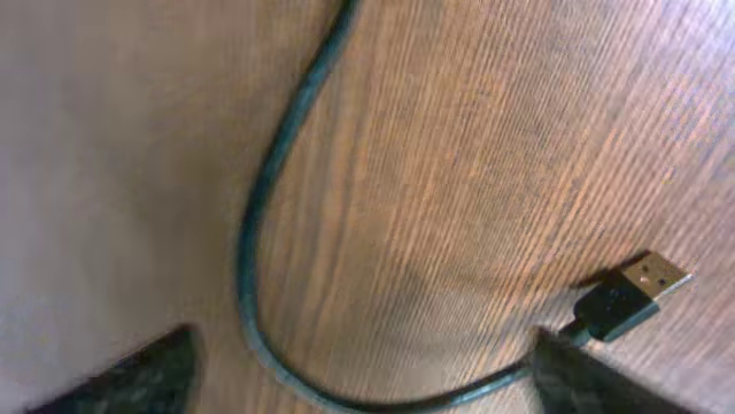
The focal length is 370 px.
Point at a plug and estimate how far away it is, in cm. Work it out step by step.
Pixel: (616, 305)
Opposite edges: (588, 331), (669, 261)
Size in the image = sqrt((669 - 588)^2 + (331 - 261)^2) = 107 px
True size ≈ 3.5 cm
Depth = focal length * true size / size in the image = 370 * 3.5 / 107 = 12.1 cm
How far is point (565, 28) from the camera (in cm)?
10.9
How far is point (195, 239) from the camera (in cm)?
17.8
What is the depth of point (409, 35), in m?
0.121
